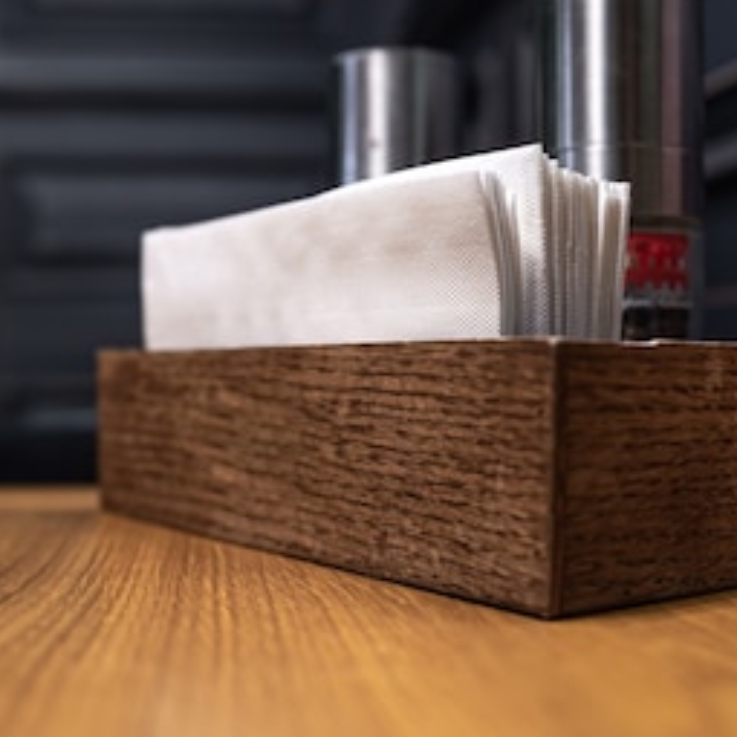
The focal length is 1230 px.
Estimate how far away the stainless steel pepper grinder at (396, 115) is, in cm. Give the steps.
Opposite edges: (373, 46), (373, 178)
Physical size ≈ 5.8 cm
Size in pixels = 178 - 46 = 132 px
Depth = focal length · physical size / size in pixels = 1230 · 5.8 / 132 = 54.0 cm
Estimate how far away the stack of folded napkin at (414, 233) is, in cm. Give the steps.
Opposite edges: (141, 252), (626, 243)
Physical size ≈ 13.9 cm
Size in pixels = √((626 - 141)² + (252 - 243)²) = 485 px
Depth = focal length · physical size / size in pixels = 1230 · 13.9 / 485 = 35.3 cm
